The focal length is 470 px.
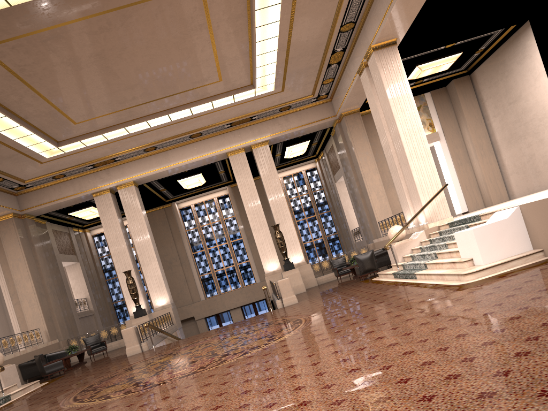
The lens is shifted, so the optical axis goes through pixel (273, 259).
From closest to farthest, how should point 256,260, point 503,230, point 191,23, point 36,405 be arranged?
point 503,230
point 36,405
point 191,23
point 256,260

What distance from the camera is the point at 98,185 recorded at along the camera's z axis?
19180mm

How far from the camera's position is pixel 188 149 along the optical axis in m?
19.3

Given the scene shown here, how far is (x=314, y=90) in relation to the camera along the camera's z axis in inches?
714

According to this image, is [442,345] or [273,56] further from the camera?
[273,56]

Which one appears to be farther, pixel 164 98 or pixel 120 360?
pixel 164 98

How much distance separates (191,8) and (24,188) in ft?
38.6

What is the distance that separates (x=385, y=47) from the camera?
43.6 ft

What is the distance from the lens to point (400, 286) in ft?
34.0

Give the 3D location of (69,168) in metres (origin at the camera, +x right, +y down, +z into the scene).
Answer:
(-7.92, -3.54, 18.30)

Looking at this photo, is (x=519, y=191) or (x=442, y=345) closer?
(x=442, y=345)

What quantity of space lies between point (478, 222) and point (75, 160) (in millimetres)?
14377

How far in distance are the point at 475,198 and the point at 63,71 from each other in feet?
52.6

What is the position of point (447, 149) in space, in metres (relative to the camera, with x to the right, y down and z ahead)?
(7.30, -4.64, 19.87)

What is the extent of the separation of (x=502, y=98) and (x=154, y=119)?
12803 millimetres

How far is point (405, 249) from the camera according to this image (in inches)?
517

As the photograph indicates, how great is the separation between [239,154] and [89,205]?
25.1ft

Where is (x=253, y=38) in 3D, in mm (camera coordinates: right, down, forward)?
(-561, -6025, 12833)

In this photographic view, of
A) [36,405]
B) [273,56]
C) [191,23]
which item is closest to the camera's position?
[36,405]

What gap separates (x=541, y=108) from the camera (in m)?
15.8

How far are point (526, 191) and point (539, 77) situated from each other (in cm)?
432

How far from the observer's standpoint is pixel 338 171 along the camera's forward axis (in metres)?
23.1

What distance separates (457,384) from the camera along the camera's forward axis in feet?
11.2
